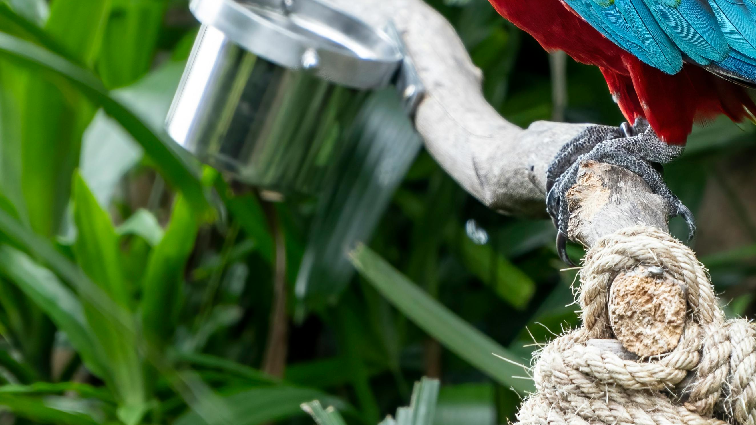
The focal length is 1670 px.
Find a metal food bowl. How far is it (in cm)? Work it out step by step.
Position in the image: (276, 80)
Edge pixels: (168, 121), (392, 36)
Apparent span = sqrt((392 - 168)^2 + (121 - 36)^2) = 240 px
True span ≈ 13.1 cm
Distance from the camera = focal length * true span / apparent span = 1670 * 13.1 / 240 = 91.2 cm
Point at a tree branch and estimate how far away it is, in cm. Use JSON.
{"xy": [439, 72], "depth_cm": 89.6}
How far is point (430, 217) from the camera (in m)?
1.07
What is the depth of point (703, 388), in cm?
57.5
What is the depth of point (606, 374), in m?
0.58
